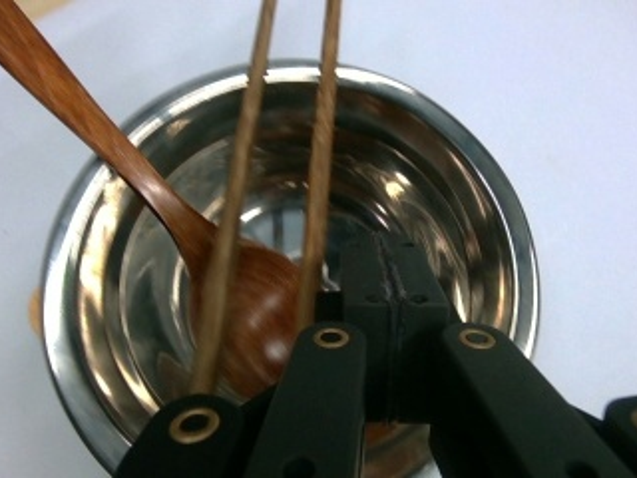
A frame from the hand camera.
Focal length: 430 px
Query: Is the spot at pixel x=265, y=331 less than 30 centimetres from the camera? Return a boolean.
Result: true
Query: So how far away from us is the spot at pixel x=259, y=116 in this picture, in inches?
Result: That's 5.9 inches.
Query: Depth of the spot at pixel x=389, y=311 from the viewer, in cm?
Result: Roughly 7.9 centimetres.
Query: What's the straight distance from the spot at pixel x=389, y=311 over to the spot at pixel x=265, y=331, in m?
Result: Around 0.051 metres, point to point.
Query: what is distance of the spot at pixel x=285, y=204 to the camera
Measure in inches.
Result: Depth: 6.9 inches.
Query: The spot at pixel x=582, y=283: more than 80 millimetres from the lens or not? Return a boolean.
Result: true
